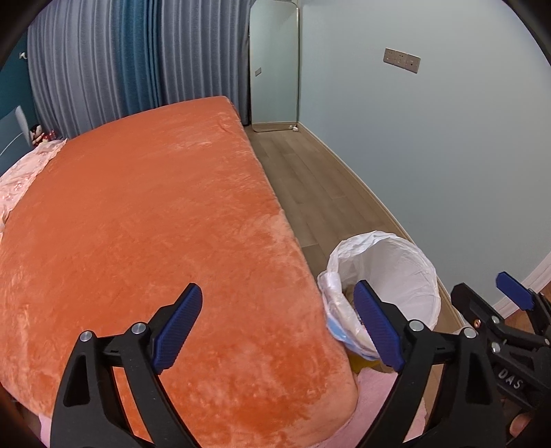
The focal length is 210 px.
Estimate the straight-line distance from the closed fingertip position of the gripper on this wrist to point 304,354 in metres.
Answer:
0.228

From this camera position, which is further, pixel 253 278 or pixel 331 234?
pixel 331 234

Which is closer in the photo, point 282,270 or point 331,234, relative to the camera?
point 282,270

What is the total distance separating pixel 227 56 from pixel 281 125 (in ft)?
3.031

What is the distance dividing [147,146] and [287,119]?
5.487ft

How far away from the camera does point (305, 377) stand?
255mm

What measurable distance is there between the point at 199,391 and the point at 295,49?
238.6 cm

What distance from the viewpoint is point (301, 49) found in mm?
1545

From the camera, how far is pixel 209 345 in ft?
0.925

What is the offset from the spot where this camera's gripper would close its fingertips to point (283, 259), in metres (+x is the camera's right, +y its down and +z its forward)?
(0.015, 0.034, 0.279)

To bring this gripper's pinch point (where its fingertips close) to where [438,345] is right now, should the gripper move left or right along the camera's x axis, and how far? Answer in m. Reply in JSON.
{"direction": "right", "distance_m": 0.064}

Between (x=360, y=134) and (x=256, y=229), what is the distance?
3.800ft

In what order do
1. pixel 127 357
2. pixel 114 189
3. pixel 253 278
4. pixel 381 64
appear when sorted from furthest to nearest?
pixel 381 64 → pixel 114 189 → pixel 253 278 → pixel 127 357

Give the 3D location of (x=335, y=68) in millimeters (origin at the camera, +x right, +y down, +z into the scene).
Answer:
(444, -1165, 1236)

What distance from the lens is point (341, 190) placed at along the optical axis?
4.559ft

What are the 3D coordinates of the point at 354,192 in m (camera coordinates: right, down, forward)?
(0.539, -0.220, 1.380)

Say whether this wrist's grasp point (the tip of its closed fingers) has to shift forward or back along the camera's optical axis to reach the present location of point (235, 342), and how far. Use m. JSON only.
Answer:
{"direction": "forward", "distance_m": 0.159}

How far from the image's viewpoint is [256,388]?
0.241 m

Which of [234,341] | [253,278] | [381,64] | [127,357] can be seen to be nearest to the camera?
[127,357]

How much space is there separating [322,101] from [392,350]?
6.145 feet

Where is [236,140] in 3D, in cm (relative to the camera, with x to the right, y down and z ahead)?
(-15.1, -31.7, 75.6)

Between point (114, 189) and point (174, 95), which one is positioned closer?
point (114, 189)

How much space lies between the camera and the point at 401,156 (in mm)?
971

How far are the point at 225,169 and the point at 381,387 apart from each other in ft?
2.172

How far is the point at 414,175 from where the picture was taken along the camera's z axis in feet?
3.016

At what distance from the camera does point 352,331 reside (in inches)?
10.87

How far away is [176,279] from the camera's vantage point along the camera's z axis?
0.362 metres
